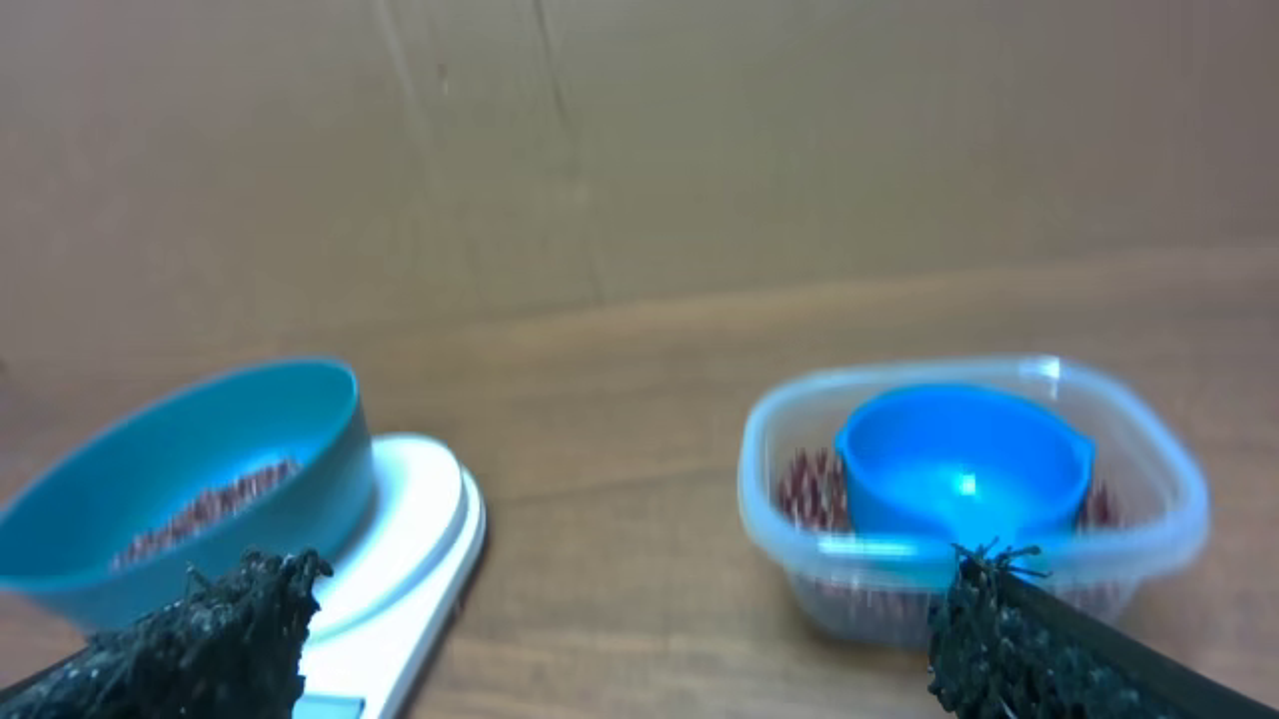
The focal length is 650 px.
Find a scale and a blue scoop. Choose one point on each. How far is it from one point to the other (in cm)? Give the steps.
Scale: pixel (388, 596), depth ≈ 30.2 cm
Blue scoop: pixel (970, 466), depth ≈ 28.4 cm
Difference in the image plane ≈ 27.1 cm
Depth difference = 30.2 - 28.4 = 1.8 cm
Total distance = √(difference in the image plane² + depth difference²) = √(27.1² + 1.8²) = 27.2 cm
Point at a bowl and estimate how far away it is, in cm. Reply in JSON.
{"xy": [272, 412], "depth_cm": 39.0}
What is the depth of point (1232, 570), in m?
0.26
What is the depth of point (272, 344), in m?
0.71
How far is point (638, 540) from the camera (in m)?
0.34
